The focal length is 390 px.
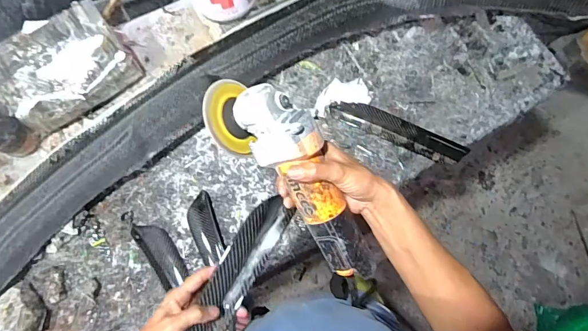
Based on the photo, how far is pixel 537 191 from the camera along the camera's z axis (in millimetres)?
1597

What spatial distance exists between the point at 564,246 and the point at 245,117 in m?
1.58

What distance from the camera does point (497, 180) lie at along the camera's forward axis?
1.61m

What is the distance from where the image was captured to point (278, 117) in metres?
0.43

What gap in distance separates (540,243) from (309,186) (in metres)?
1.48

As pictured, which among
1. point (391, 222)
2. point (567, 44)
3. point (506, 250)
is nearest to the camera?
point (391, 222)

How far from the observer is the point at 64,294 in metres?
0.78

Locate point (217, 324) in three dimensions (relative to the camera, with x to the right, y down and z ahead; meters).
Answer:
(-0.095, 0.198, 0.480)

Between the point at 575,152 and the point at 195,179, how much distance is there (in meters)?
1.70

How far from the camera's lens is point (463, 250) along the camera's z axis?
1.54 meters

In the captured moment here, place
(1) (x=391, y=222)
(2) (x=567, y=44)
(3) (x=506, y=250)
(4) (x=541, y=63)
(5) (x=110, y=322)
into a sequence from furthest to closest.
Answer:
1. (2) (x=567, y=44)
2. (3) (x=506, y=250)
3. (4) (x=541, y=63)
4. (5) (x=110, y=322)
5. (1) (x=391, y=222)

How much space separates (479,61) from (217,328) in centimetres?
75.5

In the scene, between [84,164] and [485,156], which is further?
[485,156]

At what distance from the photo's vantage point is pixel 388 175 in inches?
31.79

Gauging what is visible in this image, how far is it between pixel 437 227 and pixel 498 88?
86.3 centimetres

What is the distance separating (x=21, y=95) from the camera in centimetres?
76.0

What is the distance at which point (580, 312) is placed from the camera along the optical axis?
4.630 ft

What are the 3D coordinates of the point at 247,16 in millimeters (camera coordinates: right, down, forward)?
(-106, -345, 908)

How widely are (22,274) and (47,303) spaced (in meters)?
0.08

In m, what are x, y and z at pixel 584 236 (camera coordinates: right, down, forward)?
(1.098, 0.271, 1.464)

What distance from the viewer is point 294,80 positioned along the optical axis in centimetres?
86.8

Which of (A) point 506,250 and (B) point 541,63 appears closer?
(B) point 541,63

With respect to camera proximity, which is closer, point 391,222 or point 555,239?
point 391,222
